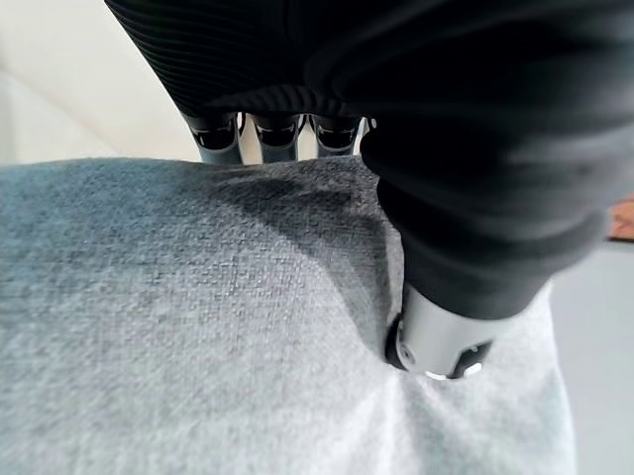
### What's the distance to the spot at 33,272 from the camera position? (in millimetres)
86 mm

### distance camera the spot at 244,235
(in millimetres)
80 mm

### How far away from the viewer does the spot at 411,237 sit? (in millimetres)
69 mm

